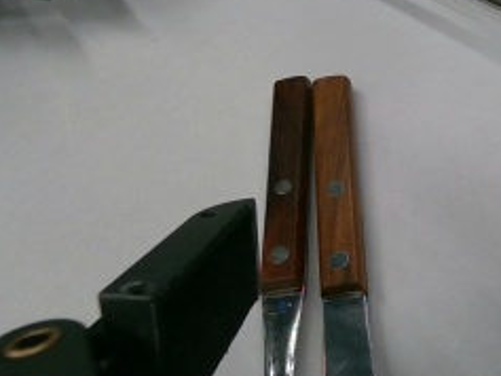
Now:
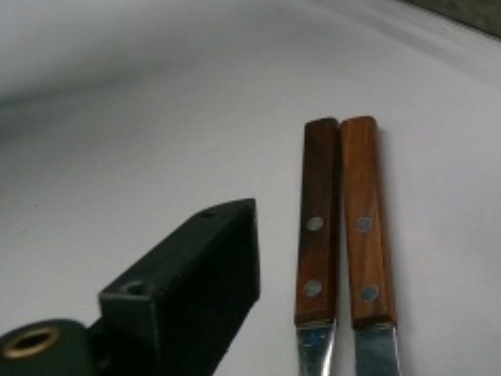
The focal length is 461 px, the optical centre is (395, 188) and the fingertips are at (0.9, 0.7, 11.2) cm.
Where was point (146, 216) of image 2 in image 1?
[103, 178]
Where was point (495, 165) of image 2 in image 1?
[475, 131]
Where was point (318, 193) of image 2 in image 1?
[287, 155]
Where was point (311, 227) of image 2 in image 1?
[280, 190]
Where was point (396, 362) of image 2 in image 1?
[366, 332]
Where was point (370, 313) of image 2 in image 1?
[340, 281]
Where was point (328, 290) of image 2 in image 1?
[296, 257]
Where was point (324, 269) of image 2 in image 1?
[292, 235]
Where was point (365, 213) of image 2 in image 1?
[337, 177]
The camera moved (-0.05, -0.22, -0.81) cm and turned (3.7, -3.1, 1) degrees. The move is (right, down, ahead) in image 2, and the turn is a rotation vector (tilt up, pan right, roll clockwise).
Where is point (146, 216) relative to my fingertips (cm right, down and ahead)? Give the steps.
Same point in image 1: (103, 178)
Lens distortion: small, but there's too little parallax to triangulate reliably
Depth ≈ 19.7 cm
Right of the camera = (x − centre x) × depth / focal length = (146 − 395) × 19.7 / 461 = -10.6 cm
Down from the camera = (y − centre y) × depth / focal length = (216 − 188) × 19.7 / 461 = 1.2 cm
Offset = (right, down, depth) − fingertips = (-10.6, 1.2, 19.7) − (0.9, 0.7, 11.2) = (-11.5, 0.5, 8.5) cm
Would closing now pinch that exact spot? no
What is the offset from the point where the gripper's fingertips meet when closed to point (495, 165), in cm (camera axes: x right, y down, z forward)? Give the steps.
Same point in image 1: (475, 131)
Lens distortion: small
Without the rotation = (475, 131) rotated by (-3.7, 3.1, -1) degrees = (500, 159)
Disparity in y = 159 − 165 = -6 px, too small to triangulate
Depth ≈ 18.1 cm
Right of the camera = (x − centre x) × depth / focal length = (495 − 395) × 18.1 / 461 = 3.9 cm
Down from the camera = (y − centre y) × depth / focal length = (165 − 188) × 18.1 / 461 = -0.9 cm
Offset = (right, down, depth) − fingertips = (3.9, -0.9, 18.1) − (0.9, 0.7, 11.2) = (3.0, -1.6, 6.9) cm
Would closing now pinch that exact spot? no
